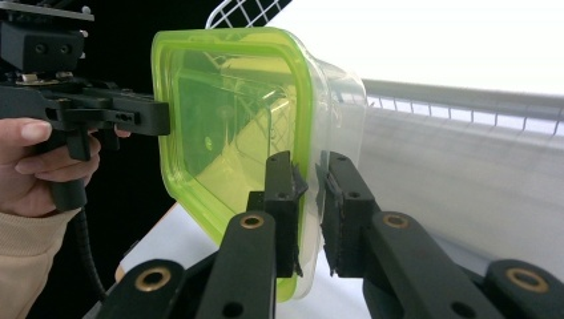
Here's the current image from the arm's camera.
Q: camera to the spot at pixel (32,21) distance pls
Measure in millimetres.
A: I'd say 206 mm.
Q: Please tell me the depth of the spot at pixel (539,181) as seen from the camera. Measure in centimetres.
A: Looks like 28.2 cm.
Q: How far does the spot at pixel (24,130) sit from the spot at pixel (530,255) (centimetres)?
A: Around 39.2 cm, point to point.
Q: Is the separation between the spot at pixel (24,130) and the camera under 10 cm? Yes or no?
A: No.
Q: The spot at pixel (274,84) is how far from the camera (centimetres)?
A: About 15.9 cm from the camera.
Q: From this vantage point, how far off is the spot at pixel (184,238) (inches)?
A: 19.0 in from the camera.
